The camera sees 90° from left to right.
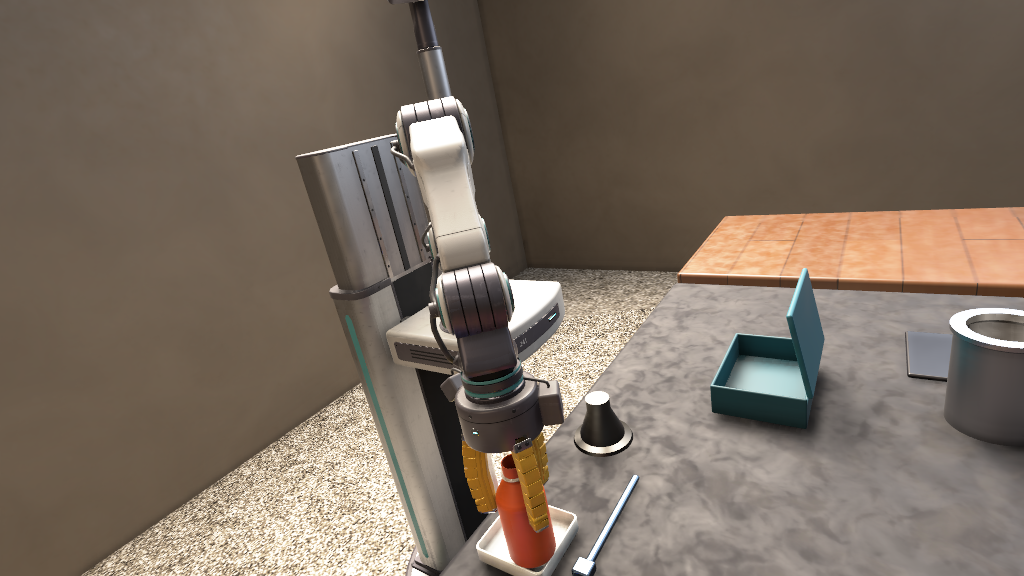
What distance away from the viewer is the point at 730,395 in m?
0.775

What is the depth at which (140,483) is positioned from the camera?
201.9 centimetres

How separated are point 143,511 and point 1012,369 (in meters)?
2.612

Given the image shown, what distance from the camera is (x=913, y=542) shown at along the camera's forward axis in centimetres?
54.5

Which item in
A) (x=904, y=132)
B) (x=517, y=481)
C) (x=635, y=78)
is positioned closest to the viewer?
(x=517, y=481)

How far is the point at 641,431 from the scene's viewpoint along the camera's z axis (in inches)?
31.34

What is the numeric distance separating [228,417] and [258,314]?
47.0cm

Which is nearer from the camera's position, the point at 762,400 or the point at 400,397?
the point at 762,400

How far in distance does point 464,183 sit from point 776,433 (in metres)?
0.567

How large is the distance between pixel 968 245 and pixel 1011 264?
15.9 centimetres

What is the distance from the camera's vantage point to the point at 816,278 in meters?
1.415

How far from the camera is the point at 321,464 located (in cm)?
223.0

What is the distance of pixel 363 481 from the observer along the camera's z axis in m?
2.070

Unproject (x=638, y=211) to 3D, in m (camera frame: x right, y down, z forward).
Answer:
(0.857, -0.518, 3.488)

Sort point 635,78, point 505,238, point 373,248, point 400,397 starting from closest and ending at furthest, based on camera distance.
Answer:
point 373,248
point 400,397
point 635,78
point 505,238

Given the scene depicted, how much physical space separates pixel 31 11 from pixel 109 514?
1.783 metres

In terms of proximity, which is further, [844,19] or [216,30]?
[844,19]

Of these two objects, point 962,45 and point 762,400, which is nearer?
point 762,400

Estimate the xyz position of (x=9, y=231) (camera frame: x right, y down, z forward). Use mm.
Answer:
(-1639, -184, 1680)

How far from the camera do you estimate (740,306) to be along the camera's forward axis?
3.677 feet

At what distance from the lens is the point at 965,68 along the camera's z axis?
2.350 m

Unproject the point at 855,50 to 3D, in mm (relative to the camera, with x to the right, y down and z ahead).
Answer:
(1693, -1170, 2538)

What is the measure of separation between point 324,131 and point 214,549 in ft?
6.231
